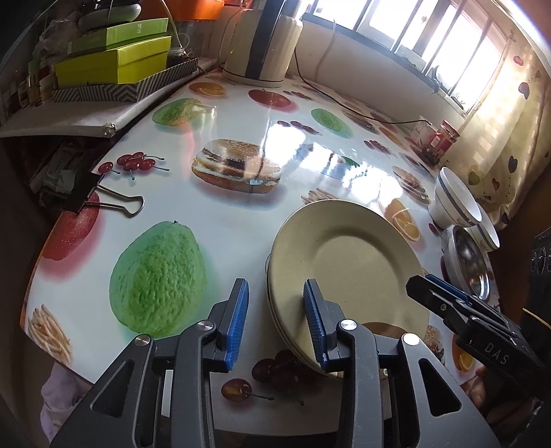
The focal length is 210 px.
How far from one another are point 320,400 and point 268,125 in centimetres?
31.8

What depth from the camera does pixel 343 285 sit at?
144 mm

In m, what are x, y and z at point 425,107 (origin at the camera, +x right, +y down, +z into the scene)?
(0.537, -0.440, 0.509)

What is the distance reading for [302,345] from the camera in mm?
102

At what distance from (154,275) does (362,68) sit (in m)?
0.73

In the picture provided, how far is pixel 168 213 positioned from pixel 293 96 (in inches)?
14.74

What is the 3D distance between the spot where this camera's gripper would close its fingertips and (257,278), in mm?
26

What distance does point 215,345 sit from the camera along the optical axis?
0.07 m

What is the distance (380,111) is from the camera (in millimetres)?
576

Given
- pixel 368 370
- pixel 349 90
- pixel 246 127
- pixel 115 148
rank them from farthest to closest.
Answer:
pixel 349 90 → pixel 246 127 → pixel 115 148 → pixel 368 370

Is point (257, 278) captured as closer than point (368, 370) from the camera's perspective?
No

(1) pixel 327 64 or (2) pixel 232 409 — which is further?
(1) pixel 327 64

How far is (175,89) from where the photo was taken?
1.081 feet

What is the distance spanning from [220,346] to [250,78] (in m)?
0.46

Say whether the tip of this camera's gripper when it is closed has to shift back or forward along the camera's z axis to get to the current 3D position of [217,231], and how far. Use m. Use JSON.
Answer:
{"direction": "forward", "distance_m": 0.035}

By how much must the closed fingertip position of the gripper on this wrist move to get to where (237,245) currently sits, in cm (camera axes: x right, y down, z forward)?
(-2.8, -2.3, 3.3)

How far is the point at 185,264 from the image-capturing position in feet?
0.47

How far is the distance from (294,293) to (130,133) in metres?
0.26

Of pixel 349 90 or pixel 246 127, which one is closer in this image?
pixel 246 127

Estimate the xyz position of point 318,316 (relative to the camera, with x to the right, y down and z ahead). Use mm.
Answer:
(19, 37, 84)

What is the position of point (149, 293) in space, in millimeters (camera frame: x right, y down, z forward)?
(-86, 43, 124)

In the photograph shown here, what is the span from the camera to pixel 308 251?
0.482 ft

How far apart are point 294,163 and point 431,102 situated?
698mm

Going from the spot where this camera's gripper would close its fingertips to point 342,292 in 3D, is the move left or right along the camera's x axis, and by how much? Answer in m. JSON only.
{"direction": "right", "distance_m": 0.049}

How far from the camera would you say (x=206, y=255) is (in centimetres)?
15.3

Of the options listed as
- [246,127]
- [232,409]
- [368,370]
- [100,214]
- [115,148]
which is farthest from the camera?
[246,127]

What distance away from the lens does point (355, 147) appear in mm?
322
